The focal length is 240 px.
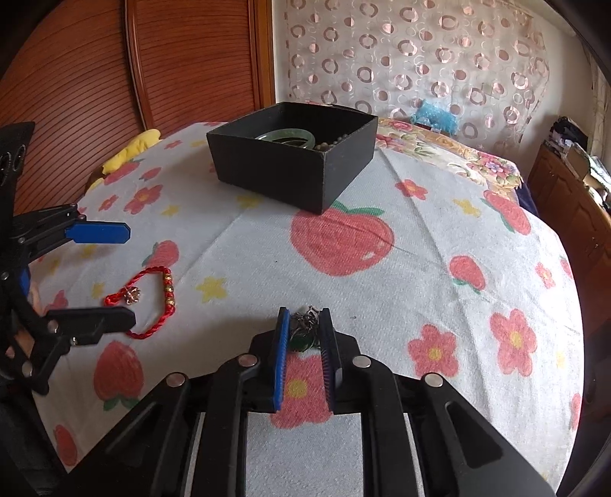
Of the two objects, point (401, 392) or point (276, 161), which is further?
point (276, 161)

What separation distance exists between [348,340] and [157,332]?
4.65 inches

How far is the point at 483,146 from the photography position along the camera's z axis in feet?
4.42

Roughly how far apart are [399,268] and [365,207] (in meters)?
0.07

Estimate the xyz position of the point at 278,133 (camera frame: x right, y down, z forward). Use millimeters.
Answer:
(-29, -139, 237)

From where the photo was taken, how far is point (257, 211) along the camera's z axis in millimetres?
196

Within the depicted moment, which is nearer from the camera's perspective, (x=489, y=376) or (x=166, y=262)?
(x=489, y=376)

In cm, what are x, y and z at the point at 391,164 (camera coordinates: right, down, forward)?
(10.3, -11.1, 25.1)

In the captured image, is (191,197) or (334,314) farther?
(191,197)

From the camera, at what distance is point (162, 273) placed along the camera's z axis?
151mm

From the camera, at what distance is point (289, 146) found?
155 mm

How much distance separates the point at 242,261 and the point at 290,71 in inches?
92.46

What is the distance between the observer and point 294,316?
0.13 m

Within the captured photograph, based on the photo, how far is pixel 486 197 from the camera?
0.713 feet

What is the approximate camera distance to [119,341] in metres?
0.12

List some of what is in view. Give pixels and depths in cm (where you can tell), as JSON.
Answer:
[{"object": "black box", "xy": [294, 161], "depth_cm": 16.2}, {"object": "green bangle", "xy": [288, 137]}]

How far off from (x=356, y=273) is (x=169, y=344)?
0.425 feet

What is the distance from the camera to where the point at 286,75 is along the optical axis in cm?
176.1
